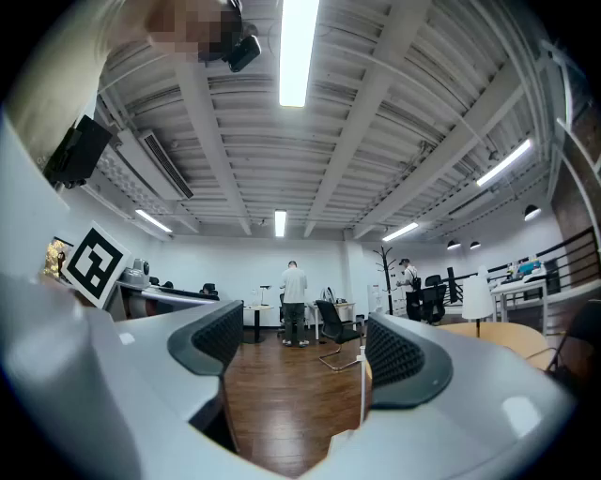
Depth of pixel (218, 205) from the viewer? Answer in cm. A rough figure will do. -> Roughly 292 centimeters from the viewpoint.
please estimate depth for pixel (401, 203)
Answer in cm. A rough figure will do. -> Its depth is about 240 centimeters.
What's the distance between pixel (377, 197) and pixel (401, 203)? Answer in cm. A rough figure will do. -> Best guess: 54 centimeters.
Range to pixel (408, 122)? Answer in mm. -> The camera is 1216 millimeters from pixel (408, 122).
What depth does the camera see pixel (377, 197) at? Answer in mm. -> 2786 millimeters.
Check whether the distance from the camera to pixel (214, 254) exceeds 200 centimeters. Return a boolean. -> True
